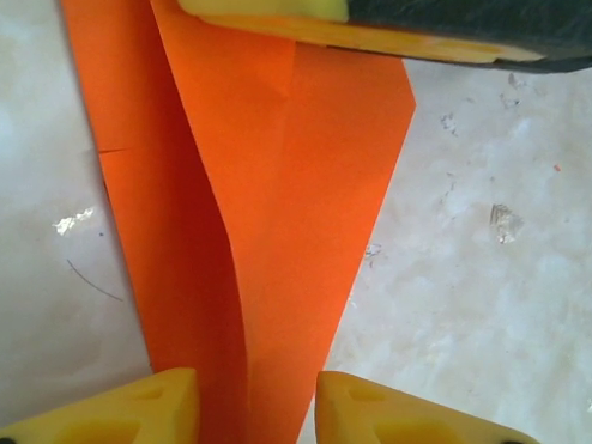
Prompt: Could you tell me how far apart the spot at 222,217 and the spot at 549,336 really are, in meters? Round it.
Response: 0.14 m

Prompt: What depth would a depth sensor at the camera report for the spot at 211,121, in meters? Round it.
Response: 0.11 m

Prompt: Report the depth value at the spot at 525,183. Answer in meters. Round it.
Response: 0.18 m

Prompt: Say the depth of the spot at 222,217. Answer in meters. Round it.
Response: 0.10 m

